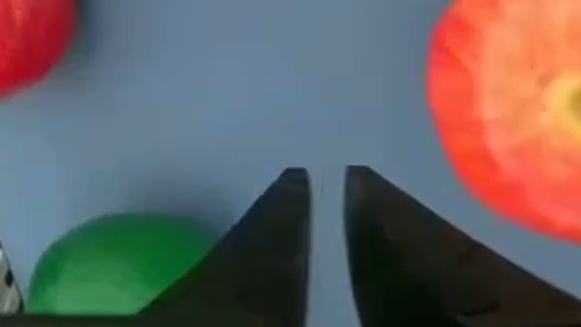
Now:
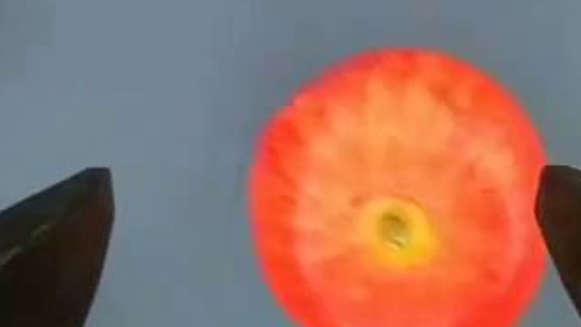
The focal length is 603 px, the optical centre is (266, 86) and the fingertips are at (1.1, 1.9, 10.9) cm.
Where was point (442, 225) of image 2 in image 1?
out of view
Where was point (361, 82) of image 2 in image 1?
out of view
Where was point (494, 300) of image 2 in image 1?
out of view
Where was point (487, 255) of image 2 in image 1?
out of view
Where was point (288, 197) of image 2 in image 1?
[469, 90]
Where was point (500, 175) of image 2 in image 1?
out of view
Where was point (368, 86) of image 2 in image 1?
out of view
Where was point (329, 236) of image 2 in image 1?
[517, 122]
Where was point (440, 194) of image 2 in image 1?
out of view
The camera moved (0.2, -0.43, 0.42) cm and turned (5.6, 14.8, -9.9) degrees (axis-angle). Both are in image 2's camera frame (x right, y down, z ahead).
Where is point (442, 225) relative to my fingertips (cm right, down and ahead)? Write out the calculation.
Same point in image 1: out of view, so can't triangulate
Estimated depth ≈ 13.2 cm
Right of the camera = (x − centre x) × depth / focal length = (442 − 266) × 13.2 / 603 = 3.9 cm
Down from the camera = (y − centre y) × depth / focal length = (225 − 86) × 13.2 / 603 = 3.0 cm
From the fingertips = (right, down, depth) − fingertips = (3.9, 3.0, 13.2) − (1.1, 1.9, 10.9) = (2.8, 1.1, 2.3) cm
Between the fingers? no
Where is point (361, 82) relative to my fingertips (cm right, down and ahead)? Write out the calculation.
Same point in image 1: out of view, so can't triangulate
Estimated depth ≈ 14.1 cm
Right of the camera = (x − centre x) × depth / focal length = (361 − 266) × 14.1 / 603 = 2.2 cm
Down from the camera = (y − centre y) × depth / focal length = (82 − 86) × 14.1 / 603 = -0.1 cm
From the fingertips = (right, down, depth) − fingertips = (2.2, -0.1, 14.1) − (1.1, 1.9, 10.9) = (1.1, -2.0, 3.2) cm
Between the fingers? no
